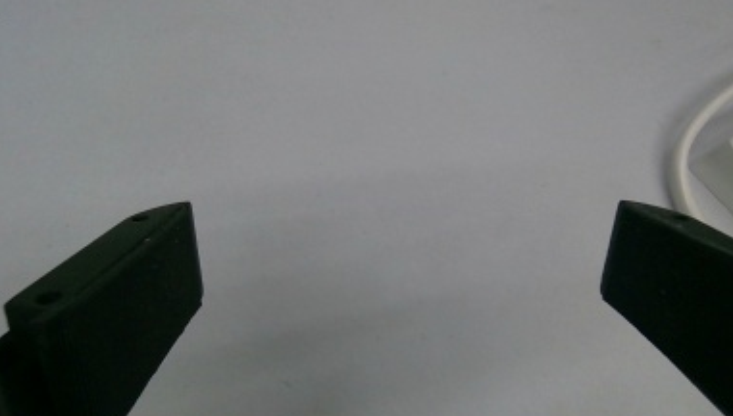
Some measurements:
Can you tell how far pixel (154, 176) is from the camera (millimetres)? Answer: 172 millimetres or so.
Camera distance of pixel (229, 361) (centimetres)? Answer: I'd say 14.4 centimetres.
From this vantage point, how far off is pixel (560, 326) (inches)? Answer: Looks like 6.6 inches.
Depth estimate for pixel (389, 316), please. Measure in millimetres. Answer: It's roughly 160 millimetres from the lens.
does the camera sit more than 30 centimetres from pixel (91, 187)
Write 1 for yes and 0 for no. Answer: 0
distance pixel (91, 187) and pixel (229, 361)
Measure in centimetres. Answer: roughly 8.9 centimetres
